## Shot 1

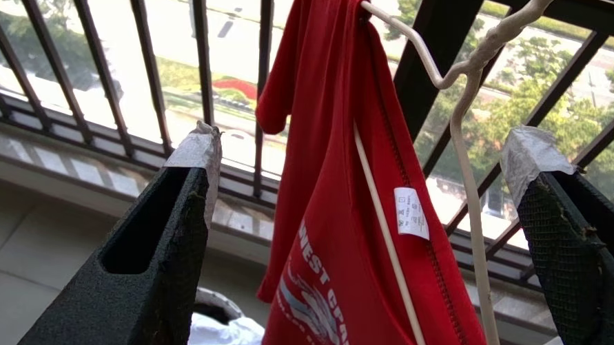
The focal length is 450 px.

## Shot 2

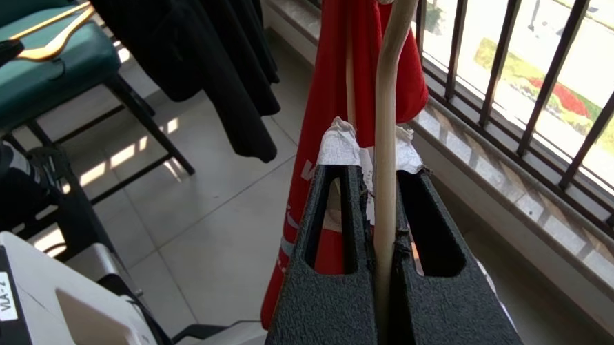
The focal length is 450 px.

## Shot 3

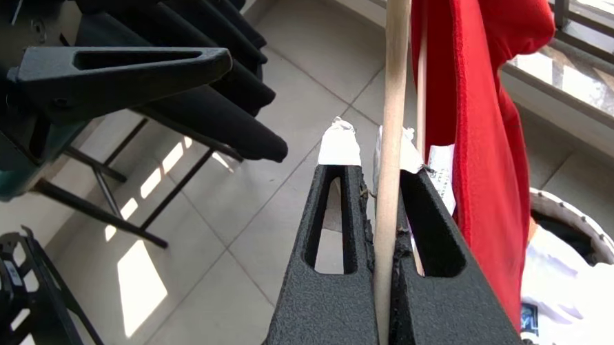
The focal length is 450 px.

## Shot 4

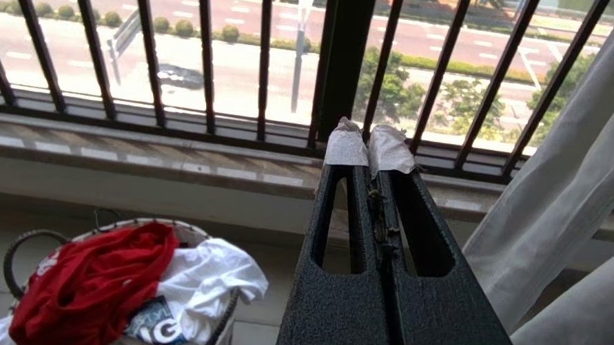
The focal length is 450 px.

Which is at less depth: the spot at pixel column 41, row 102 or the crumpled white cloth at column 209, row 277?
The crumpled white cloth at column 209, row 277.
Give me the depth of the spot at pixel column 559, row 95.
1.06 meters.
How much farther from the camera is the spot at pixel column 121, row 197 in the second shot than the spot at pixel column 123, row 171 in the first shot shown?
0.37 meters.
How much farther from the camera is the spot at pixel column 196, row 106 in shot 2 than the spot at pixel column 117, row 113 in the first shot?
0.73 meters.
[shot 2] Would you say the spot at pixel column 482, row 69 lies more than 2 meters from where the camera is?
Nope.
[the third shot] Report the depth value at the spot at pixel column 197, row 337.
1.44 meters.
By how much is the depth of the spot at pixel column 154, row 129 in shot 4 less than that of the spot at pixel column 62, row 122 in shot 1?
0.21 meters.
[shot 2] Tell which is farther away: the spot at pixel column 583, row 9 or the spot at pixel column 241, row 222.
The spot at pixel column 241, row 222.
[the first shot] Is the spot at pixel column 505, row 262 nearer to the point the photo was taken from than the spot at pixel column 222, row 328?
Nope.
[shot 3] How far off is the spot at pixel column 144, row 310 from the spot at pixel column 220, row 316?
0.34 meters.
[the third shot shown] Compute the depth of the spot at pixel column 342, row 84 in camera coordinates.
1.57 meters.
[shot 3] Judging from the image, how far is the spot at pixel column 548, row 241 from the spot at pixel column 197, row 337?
1.10 meters.
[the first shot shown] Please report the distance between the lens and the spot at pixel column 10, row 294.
1.48 meters.
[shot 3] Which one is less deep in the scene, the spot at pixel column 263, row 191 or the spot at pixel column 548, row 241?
The spot at pixel column 548, row 241.
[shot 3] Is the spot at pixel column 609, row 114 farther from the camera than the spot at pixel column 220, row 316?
Nope.
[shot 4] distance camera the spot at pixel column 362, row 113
1.16 meters.
